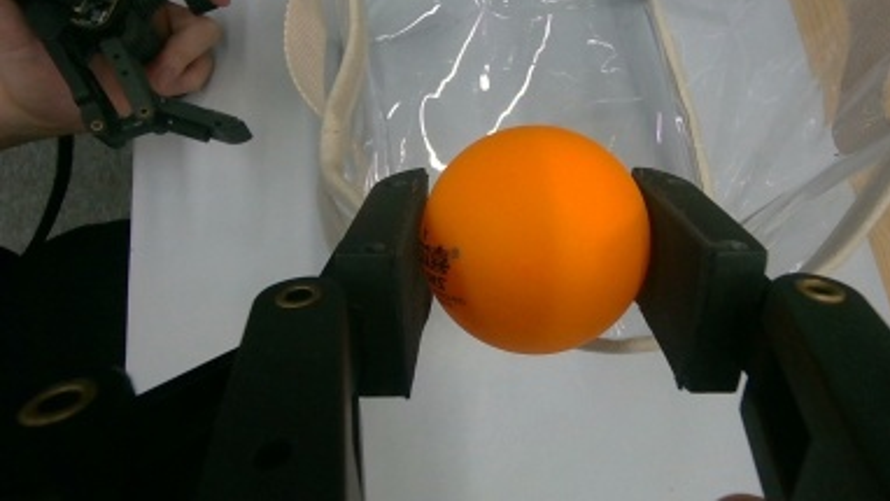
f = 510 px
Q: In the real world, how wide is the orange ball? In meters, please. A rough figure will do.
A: 0.04
